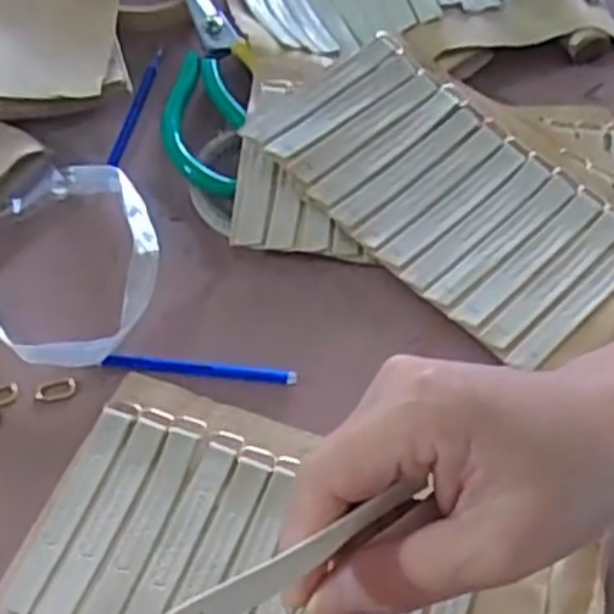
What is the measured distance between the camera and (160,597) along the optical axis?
0.327m

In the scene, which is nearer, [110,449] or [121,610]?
[121,610]

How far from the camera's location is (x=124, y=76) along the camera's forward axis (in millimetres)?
479

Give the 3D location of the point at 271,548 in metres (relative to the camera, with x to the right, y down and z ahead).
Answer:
(-0.015, 0.098, 0.339)

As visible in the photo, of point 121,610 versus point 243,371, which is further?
point 243,371

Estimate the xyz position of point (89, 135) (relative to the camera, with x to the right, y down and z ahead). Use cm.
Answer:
(-12.0, -9.4, 47.9)

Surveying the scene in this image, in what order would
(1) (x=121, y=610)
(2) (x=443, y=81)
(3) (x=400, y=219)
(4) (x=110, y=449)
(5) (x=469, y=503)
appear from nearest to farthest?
(5) (x=469, y=503) < (1) (x=121, y=610) < (4) (x=110, y=449) < (3) (x=400, y=219) < (2) (x=443, y=81)

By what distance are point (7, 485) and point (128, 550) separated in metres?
0.063

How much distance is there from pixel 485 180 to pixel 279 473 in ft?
0.621

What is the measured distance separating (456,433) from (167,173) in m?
0.276

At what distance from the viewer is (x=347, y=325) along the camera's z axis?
0.398m

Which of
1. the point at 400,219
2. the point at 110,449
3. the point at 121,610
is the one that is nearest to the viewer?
the point at 121,610

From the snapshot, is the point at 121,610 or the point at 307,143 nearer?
the point at 121,610

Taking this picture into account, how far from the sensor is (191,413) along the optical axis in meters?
0.374

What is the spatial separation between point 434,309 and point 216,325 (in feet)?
0.337

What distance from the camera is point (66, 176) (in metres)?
0.449

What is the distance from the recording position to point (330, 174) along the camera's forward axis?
42.9 cm

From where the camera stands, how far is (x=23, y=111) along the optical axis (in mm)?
466

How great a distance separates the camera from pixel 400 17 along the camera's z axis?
19.12 inches

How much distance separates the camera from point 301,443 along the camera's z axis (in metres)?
0.366

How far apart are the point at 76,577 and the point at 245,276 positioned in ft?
0.529

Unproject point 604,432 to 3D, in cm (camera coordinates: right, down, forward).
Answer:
(8.8, 3.7, 25.1)
